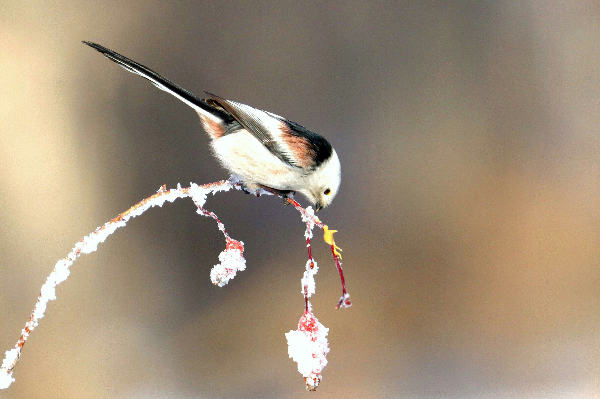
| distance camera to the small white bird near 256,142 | 197 millimetres |
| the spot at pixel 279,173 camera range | 193 millimetres |
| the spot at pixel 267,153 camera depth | 194 millimetres |
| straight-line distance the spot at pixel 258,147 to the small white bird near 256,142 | 3 millimetres |
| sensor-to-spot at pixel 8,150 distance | 269 millimetres |
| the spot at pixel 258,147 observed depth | 196 millimetres |
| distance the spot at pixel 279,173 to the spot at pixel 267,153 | 11 millimetres |
